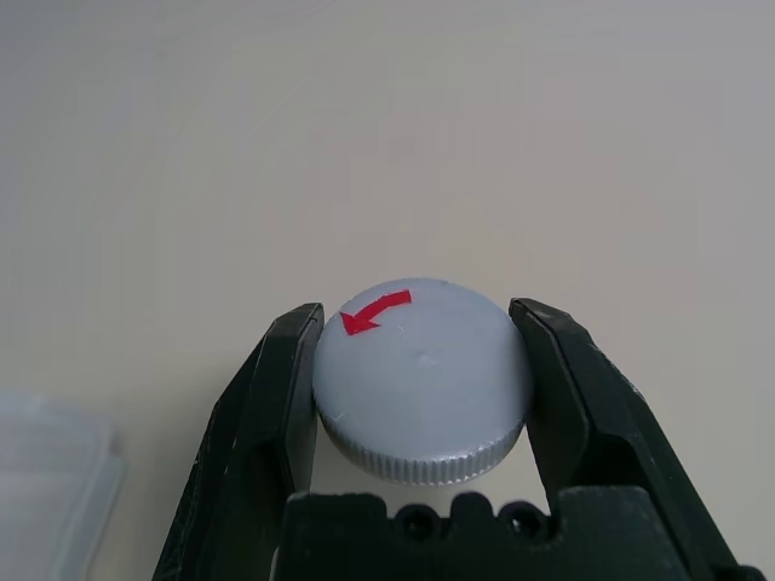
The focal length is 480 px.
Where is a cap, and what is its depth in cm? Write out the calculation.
Location: (422, 377)
Edge pixels: (314, 382), (530, 382)
Apparent size = 530 - 314 = 216 px
Real size ≈ 4.7 cm
Distance = focal length * real size / apparent size = 480 * 4.7 / 216 = 10.4 cm
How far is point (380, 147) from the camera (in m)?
0.272
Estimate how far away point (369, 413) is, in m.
0.096
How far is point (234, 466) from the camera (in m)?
0.072
